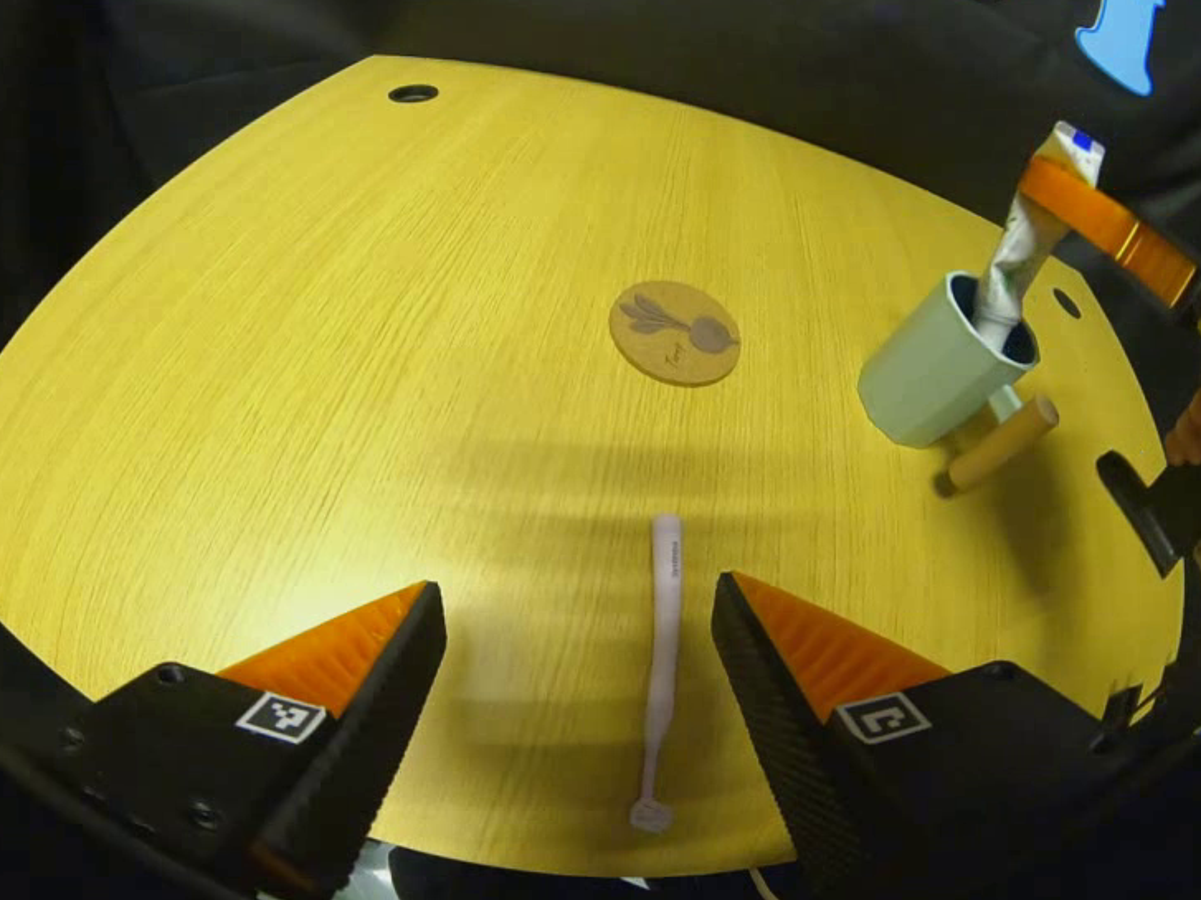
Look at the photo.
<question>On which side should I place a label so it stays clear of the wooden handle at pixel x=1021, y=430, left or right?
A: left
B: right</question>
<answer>A: left</answer>
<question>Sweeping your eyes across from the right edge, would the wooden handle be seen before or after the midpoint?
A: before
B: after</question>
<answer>A: before</answer>
